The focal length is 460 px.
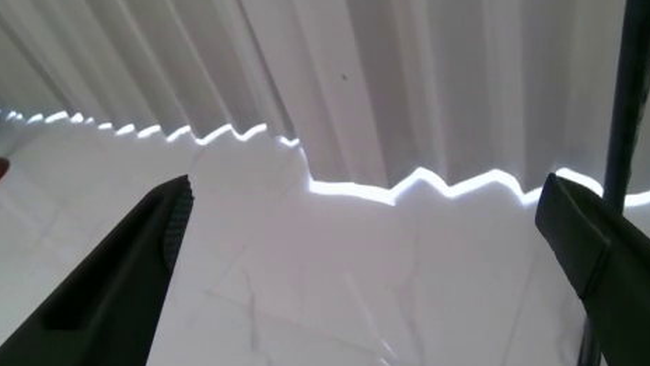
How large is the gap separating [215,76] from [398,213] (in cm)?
76.0

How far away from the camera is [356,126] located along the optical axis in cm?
125.0

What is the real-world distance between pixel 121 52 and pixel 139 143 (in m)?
0.360

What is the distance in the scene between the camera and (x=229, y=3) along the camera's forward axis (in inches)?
48.44

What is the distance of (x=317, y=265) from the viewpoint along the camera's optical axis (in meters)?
1.181

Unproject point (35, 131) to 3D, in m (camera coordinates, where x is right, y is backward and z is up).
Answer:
(-1.372, -2.160, 0.244)

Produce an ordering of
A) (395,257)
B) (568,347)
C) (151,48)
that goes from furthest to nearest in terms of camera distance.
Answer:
(151,48), (395,257), (568,347)

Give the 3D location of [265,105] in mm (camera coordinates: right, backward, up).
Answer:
(-192, -1474, 245)

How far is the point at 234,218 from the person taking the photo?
4.520 feet

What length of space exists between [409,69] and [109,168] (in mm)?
1236

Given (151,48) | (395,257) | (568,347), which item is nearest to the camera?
(568,347)

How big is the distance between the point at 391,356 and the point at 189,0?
110.7 cm

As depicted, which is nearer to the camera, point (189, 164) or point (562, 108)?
point (562, 108)

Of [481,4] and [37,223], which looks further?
[37,223]

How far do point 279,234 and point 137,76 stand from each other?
87.4 cm

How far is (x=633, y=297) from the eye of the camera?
0.152 meters

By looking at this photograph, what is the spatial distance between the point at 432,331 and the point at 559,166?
55.5cm

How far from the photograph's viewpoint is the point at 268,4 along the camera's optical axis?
3.737 ft

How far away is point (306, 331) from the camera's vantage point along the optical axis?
1.052 meters

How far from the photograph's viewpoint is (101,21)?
1559mm

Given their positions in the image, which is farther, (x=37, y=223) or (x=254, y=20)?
(x=37, y=223)

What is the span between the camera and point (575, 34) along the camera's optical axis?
936mm

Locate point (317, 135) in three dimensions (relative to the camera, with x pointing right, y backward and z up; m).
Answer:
(-0.023, -1.326, 0.136)
